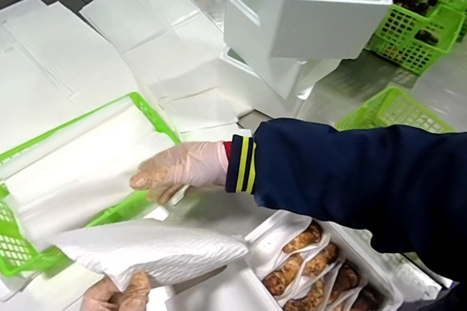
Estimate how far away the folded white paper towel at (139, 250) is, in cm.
34.0
